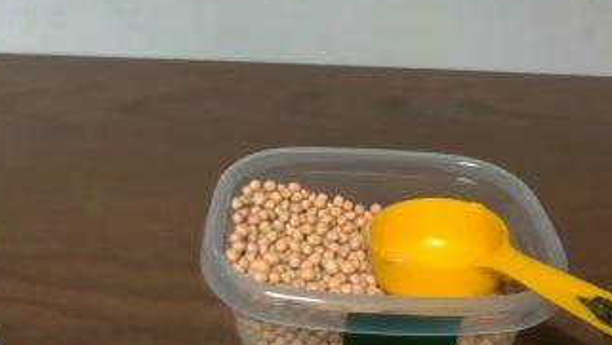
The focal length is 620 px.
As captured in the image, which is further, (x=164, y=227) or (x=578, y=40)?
(x=578, y=40)

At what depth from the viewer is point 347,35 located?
1.974ft

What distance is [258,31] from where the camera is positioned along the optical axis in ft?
1.961

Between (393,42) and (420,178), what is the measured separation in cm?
30.5

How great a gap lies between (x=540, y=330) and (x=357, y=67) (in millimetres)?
349

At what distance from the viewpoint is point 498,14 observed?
23.31 inches

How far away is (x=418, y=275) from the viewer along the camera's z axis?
27.2 centimetres

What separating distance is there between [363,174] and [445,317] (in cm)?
10.9

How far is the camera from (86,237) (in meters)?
0.379

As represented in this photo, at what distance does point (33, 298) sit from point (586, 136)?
43.9cm

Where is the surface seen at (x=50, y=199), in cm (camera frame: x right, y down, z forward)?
(-16.9, 1.7, 40.9)

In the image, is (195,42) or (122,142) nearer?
(122,142)

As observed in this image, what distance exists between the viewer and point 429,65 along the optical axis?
620mm

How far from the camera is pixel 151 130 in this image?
49.2 cm

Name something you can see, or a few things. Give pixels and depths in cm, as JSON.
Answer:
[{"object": "scoop", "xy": [452, 250], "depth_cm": 28.6}, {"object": "tub", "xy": [357, 336], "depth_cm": 25.5}]

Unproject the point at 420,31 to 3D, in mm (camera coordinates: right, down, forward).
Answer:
(112, -138, 600)

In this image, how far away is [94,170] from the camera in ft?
1.443

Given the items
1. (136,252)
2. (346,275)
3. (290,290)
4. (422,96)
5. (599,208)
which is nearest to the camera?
(290,290)
